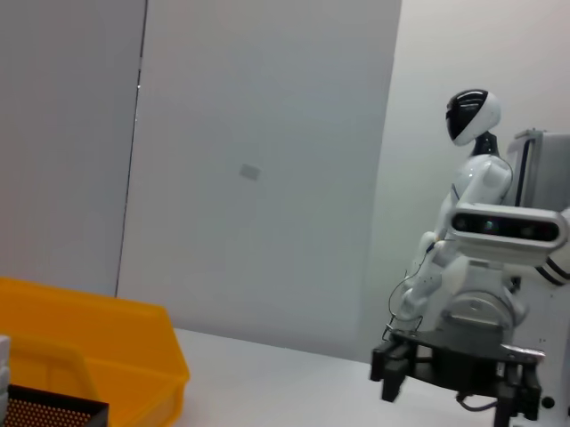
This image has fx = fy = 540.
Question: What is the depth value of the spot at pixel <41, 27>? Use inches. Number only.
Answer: 25.1

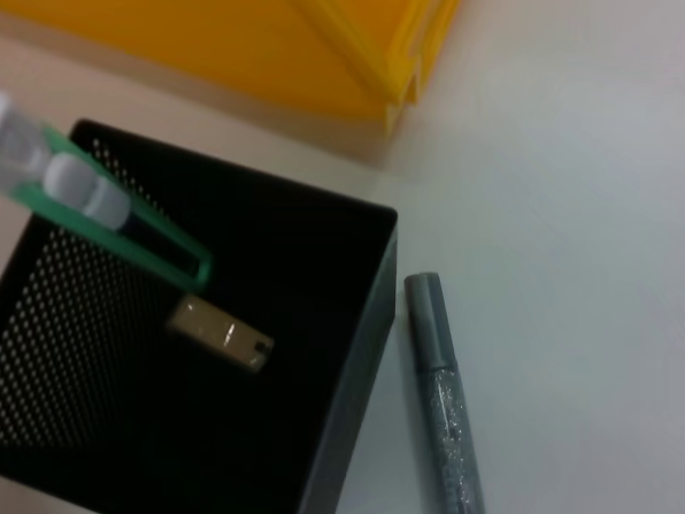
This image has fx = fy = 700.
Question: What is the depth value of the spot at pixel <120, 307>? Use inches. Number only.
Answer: 8.3

